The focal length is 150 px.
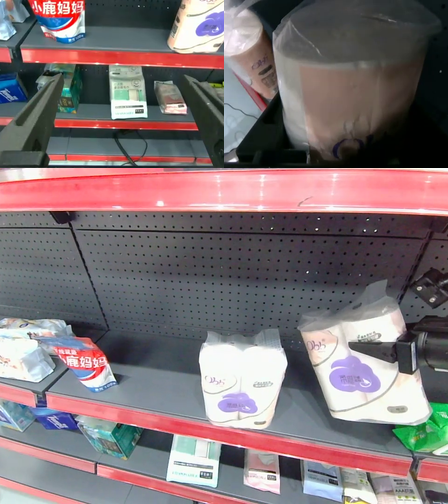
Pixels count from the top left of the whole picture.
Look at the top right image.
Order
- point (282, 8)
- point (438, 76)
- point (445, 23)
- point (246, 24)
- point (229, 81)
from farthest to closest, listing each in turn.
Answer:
point (229, 81)
point (282, 8)
point (438, 76)
point (445, 23)
point (246, 24)

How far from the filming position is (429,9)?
269mm

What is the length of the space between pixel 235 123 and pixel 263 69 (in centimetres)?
119.1

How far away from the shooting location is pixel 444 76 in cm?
31.8

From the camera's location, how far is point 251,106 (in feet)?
3.943

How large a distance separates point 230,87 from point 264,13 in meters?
1.033

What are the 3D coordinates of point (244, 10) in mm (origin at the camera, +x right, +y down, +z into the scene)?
(-119, -96, 191)

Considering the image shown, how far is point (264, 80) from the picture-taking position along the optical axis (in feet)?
0.865

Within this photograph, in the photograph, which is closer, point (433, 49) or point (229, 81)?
point (433, 49)

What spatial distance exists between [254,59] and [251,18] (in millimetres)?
53

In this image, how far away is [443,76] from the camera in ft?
1.049

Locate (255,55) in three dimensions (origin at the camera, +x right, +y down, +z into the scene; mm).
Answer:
(-110, -39, 201)

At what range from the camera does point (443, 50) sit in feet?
0.962

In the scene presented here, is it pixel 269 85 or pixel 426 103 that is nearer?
pixel 269 85

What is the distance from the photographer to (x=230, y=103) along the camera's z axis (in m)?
1.186

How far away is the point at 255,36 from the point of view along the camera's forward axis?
189 millimetres

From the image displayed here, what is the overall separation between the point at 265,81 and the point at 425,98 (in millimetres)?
357
